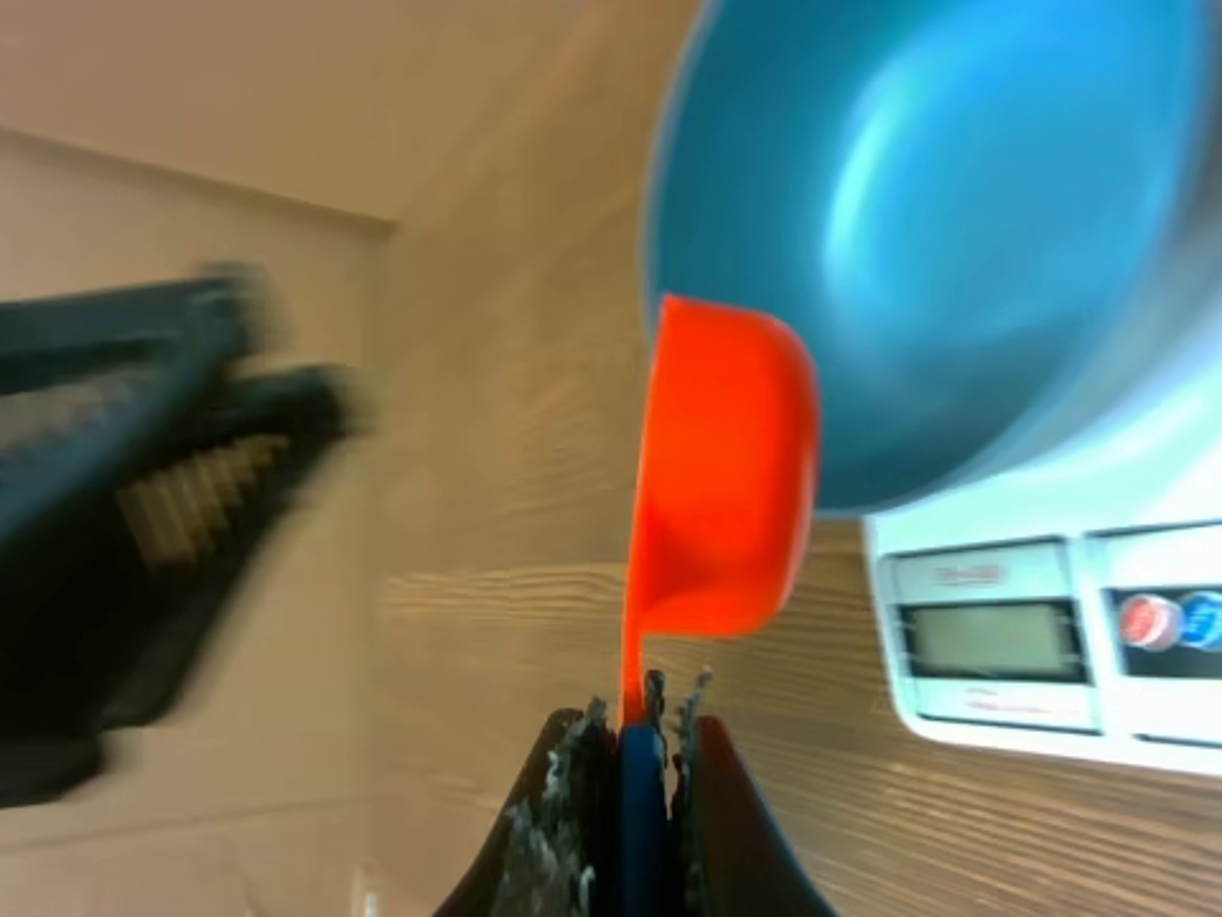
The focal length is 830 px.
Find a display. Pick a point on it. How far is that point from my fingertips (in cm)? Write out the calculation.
Where the fingertips would meet: at (663, 758), depth ~ 9.5 cm
Display: at (1004, 640), depth ~ 24.6 cm
Forward = object depth - fingertip depth = 24.6 - 9.5 = 15.1 cm
Right of the fingertips ~ 10.2 cm
Down from the fingertips ~ 2.1 cm
Straight-line distance = sqrt(forward**2 + right**2 + down**2) = sqrt(15.1**2 + 10.2**2 + 2.1**2) = 18.3 cm
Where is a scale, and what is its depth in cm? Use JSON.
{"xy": [1177, 597], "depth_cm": 20.6}
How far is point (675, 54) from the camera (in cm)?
44.5
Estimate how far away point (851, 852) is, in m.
0.312
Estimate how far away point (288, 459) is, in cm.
16.5
